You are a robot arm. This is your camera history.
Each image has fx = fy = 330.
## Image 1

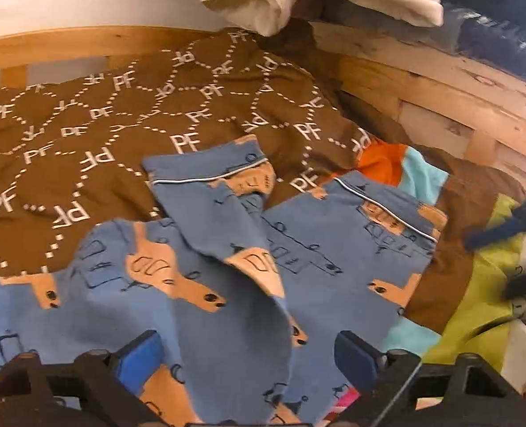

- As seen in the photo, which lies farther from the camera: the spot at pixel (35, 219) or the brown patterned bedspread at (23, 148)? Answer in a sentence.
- The brown patterned bedspread at (23, 148) is the more distant one.
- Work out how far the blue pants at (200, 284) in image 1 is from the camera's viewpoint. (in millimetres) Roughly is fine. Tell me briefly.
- The depth is 226 millimeters.
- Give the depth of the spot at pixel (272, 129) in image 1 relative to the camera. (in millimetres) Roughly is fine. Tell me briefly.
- Roughly 395 millimeters.
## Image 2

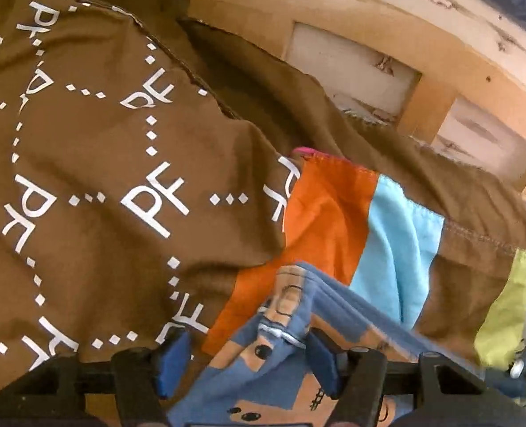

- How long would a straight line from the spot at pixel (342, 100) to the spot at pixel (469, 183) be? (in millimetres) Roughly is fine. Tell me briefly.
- Approximately 202 millimeters.
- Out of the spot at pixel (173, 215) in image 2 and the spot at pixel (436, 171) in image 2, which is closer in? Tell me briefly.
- The spot at pixel (173, 215) in image 2.
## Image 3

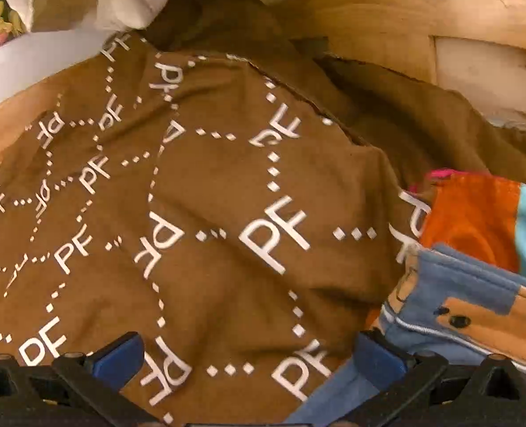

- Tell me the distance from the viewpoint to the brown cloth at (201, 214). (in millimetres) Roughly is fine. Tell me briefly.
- About 166 millimeters from the camera.
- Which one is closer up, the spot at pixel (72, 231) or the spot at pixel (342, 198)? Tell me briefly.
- The spot at pixel (342, 198), I think.
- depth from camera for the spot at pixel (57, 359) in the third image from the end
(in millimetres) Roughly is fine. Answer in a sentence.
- The spot at pixel (57, 359) in the third image from the end sits about 150 millimeters away.
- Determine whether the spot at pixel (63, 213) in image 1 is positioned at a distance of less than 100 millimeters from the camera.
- no
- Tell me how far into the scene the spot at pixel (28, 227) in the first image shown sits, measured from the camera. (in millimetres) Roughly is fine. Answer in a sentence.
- The camera is 232 millimeters from the spot at pixel (28, 227) in the first image shown.
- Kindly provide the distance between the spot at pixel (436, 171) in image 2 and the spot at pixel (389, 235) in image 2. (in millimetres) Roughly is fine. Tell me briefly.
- My estimate is 79 millimeters.
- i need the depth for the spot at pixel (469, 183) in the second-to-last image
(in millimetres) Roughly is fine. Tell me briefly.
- It's roughly 216 millimeters from the lens.
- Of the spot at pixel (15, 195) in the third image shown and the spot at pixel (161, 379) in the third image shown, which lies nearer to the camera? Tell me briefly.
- The spot at pixel (161, 379) in the third image shown.
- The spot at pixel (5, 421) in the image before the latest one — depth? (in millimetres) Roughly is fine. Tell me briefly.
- Estimated at 44 millimeters.
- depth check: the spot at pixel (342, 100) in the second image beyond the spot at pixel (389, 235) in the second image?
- yes
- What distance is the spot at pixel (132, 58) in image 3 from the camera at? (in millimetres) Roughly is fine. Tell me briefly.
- 261 millimeters.
